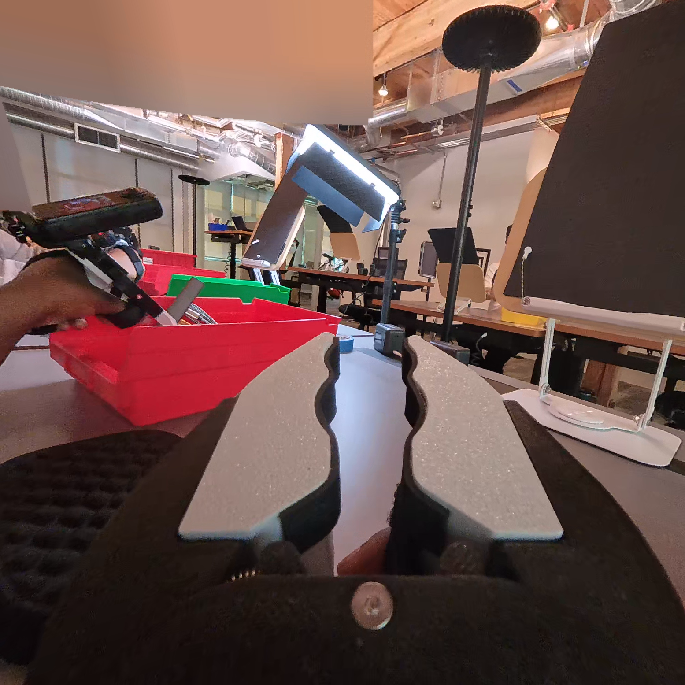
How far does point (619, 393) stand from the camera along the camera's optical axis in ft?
10.251

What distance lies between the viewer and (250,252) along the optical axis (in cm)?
136.4

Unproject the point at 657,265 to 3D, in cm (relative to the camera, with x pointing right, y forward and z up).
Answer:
(38.2, 40.3, 9.1)

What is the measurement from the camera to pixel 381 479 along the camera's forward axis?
304 mm

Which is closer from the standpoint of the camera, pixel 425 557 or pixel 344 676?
pixel 344 676

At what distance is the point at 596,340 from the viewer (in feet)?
5.061

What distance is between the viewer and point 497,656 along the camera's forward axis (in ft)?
0.136

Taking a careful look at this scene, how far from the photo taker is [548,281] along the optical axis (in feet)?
1.636

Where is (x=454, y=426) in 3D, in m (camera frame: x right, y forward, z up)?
(0.028, 0.083, -0.021)

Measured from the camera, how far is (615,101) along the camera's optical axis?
49.5 centimetres

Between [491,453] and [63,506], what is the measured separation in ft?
0.837

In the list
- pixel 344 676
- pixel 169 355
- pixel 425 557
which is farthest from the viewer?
pixel 169 355

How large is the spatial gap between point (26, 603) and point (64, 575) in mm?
15

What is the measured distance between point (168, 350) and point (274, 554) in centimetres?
33.3

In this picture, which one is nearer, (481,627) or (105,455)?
(481,627)

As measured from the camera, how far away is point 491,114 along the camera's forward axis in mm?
4718

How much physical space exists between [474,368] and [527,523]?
0.740 meters

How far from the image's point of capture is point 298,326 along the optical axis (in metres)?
0.467

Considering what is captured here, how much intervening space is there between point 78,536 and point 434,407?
8.48 inches

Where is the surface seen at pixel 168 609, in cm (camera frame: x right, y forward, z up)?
(-2.5, 5.3, -4.0)

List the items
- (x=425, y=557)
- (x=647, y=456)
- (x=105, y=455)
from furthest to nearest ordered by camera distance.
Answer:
(x=647, y=456) > (x=105, y=455) > (x=425, y=557)

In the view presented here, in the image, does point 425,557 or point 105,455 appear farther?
point 105,455

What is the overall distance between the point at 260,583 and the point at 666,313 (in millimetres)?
519
